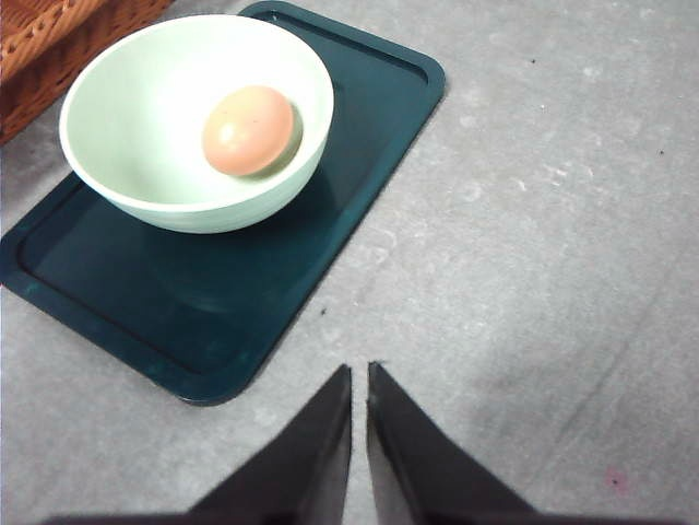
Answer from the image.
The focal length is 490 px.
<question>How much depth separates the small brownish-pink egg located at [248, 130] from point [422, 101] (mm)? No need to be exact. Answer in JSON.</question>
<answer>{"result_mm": 60}</answer>
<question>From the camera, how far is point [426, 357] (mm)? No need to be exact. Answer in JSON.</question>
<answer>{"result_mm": 250}</answer>
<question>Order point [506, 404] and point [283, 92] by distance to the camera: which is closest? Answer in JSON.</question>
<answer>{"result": "point [506, 404]"}</answer>
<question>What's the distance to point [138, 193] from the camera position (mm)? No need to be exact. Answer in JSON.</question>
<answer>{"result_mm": 257}</answer>
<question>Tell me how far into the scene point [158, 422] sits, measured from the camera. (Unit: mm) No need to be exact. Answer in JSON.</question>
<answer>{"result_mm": 233}</answer>
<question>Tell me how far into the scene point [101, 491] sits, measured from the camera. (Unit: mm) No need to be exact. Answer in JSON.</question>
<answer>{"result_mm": 219}</answer>
